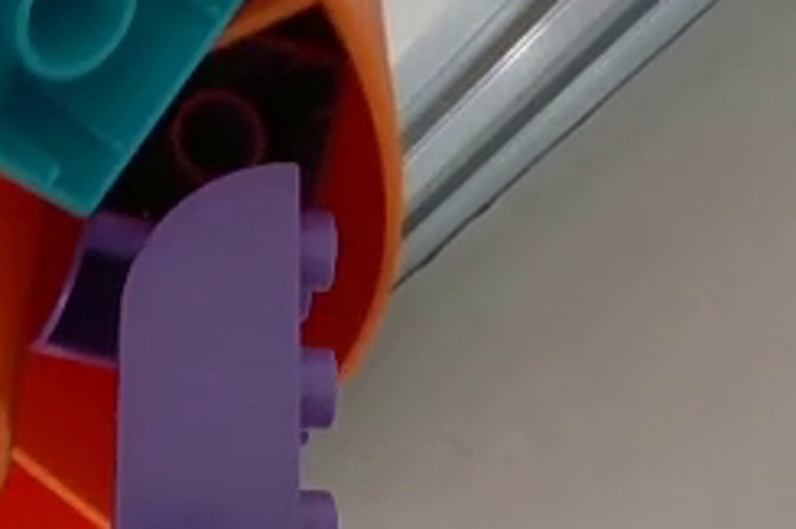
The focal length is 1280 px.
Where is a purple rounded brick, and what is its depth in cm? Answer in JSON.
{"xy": [225, 472], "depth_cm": 13.1}
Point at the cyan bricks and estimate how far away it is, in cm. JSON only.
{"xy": [43, 1], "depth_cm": 11.1}
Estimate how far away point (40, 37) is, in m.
0.11
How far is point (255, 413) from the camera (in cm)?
13.1
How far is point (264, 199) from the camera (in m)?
0.13
